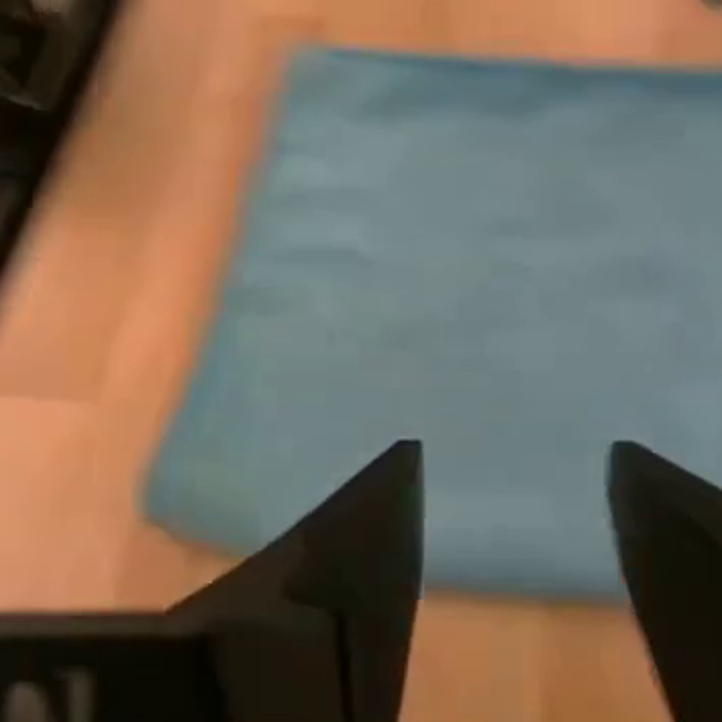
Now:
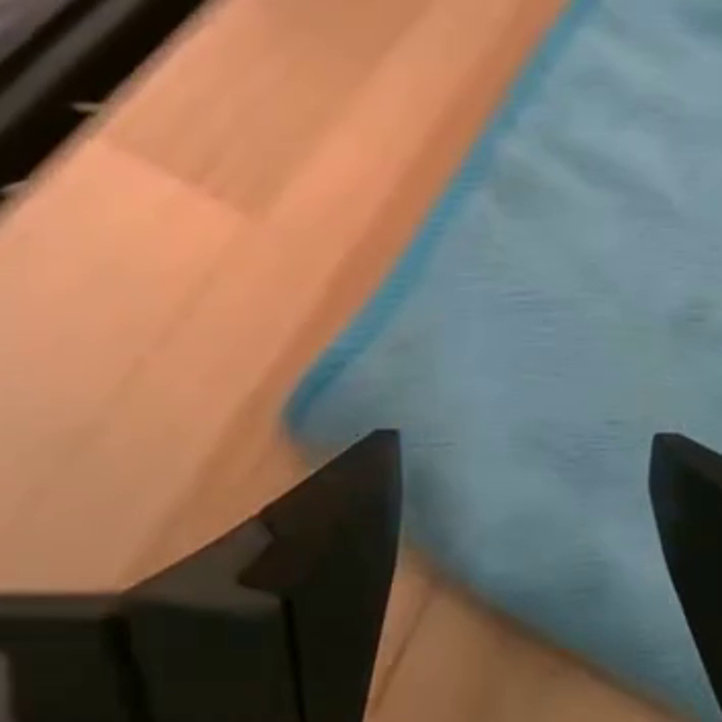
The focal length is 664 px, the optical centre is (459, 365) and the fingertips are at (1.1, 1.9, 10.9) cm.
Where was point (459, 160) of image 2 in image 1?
[217, 295]
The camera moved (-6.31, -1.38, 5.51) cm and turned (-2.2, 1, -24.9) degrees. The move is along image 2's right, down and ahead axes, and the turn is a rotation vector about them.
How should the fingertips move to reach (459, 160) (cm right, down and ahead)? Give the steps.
Match in image 1: (217, 295)
Lens distortion: small
With the camera's turn undone = (217, 295) rotated by (2.2, -1, 24.9) degrees = (261, 170)
Parallax in x = 261 − 459 = -198 px
Pixels from centre = 261 − 459 = -198 px
Depth = (focal length × move right − pixels from centre × move ahead) ÷ parallax = (664 × (-6.31) − (-198) × 5.51) ÷ (-198) = (-4189.84 − (-1090.98)) ÷ (-198) = -3098.86 ÷ (-198) = 15.7 cm
Right of the camera = (x − centre x) × depth ÷ focal length = (459 − 459) × 15.7 ÷ 664 = 0.0 cm
Down from the camera = (y − centre y) × depth ÷ focal length = (160 − 365) × 15.7 ÷ 664 = -4.8 cm
Offset = (right, down, depth) − fingertips = (0.0, -4.8, 15.7) − (1.1, 1.9, 10.9) = (-1.1, -6.7, 4.8) cm
Would closing now pinch that exact spot? no
